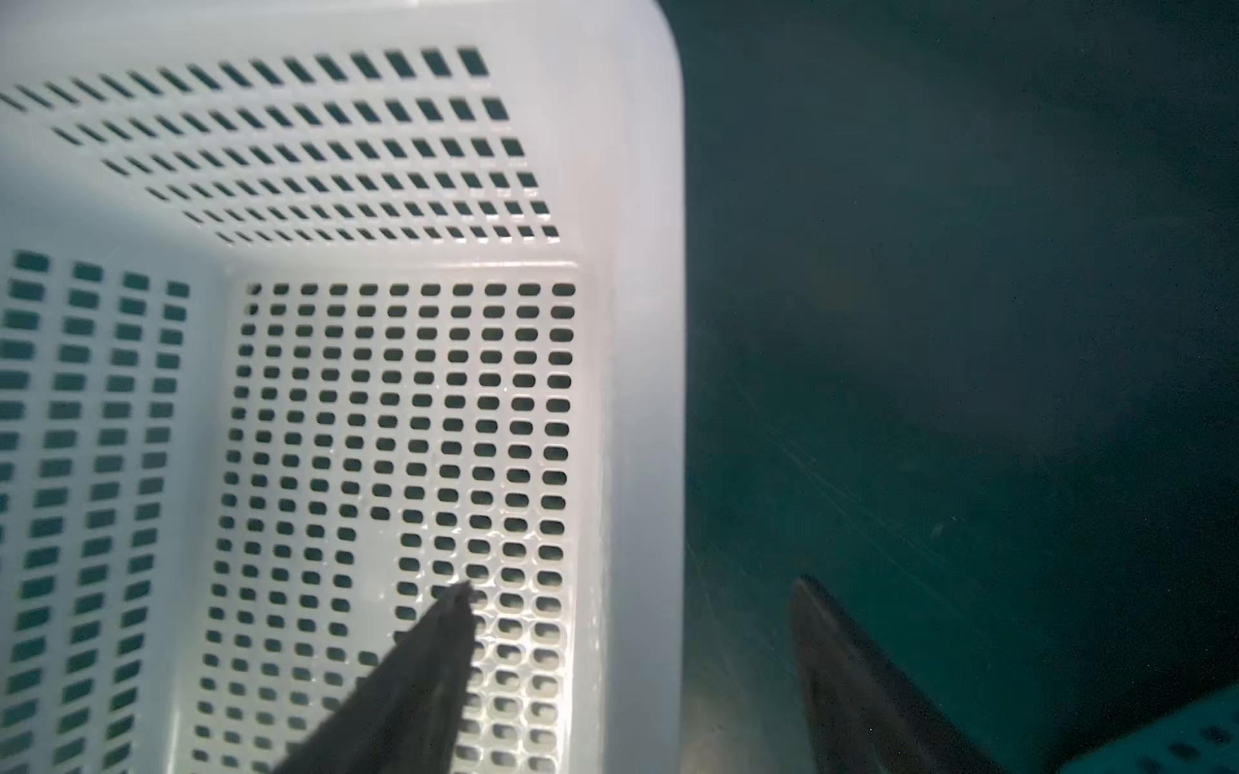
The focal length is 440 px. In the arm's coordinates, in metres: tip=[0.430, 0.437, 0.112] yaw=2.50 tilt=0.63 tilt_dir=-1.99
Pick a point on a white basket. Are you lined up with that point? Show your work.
White basket: at (342, 216)
Going straight down, the gripper lands at: (615, 612)
Offset right in the image ≈ -0.111 m
Offset up in the image ≈ 0.113 m
Image right, in the arm's axes = (cos(yaw), sin(yaw)) = (cos(2.50), sin(2.50)) = (-0.801, 0.598)
Image up, in the arm's axes = (-sin(yaw), cos(yaw)) = (-0.598, -0.801)
Move = offset right × image right + offset up × image up = -0.111 × (-0.801, 0.598) + 0.113 × (-0.598, -0.801) = (0.021, -0.157) m
New position = tip + move = (0.430, 0.437) + (0.021, -0.157) = (0.451, 0.280) m
Length of the move = √(0.021² + (-0.157)²) = 0.158 m
Lined up (within 0.02 m)? 0.158 ≥ 0.02, so no
